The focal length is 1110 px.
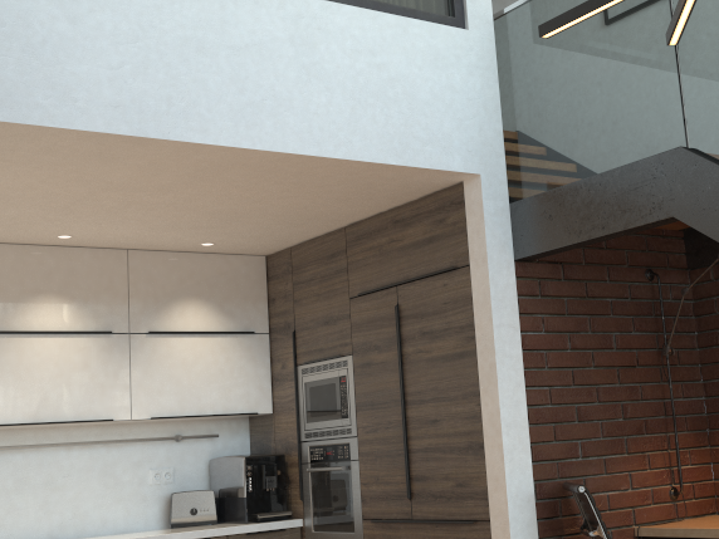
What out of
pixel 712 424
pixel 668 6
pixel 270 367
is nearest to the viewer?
pixel 668 6

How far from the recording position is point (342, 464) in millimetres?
6628

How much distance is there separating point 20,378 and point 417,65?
8.70ft

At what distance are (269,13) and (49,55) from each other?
3.14 ft

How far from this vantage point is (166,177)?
4821mm

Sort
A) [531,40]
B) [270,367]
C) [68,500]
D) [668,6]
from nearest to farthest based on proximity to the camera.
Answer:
[668,6] < [531,40] < [68,500] < [270,367]

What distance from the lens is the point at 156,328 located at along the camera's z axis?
20.8 ft

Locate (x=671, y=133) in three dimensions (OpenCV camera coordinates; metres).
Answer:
(1.25, -0.54, 4.37)

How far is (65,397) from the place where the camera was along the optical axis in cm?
601

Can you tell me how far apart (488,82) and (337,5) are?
0.85 metres

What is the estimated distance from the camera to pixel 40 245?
19.9 ft

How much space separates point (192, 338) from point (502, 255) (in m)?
2.17

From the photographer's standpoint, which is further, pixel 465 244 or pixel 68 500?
pixel 68 500

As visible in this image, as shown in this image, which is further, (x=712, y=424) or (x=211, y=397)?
(x=211, y=397)

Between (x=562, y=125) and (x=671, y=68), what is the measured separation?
0.66 meters

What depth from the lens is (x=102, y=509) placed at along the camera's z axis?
6338mm

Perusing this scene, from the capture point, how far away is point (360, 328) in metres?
5.89

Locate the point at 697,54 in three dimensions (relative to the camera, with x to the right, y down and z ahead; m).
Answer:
(1.32, -0.84, 4.27)

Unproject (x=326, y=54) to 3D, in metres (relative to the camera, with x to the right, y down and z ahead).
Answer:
(-0.14, -0.91, 4.72)

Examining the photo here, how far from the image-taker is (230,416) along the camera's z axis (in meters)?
6.55

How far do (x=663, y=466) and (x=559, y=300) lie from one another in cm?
100

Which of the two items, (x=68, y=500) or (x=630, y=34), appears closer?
(x=630, y=34)

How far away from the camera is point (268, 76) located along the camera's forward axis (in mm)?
4547
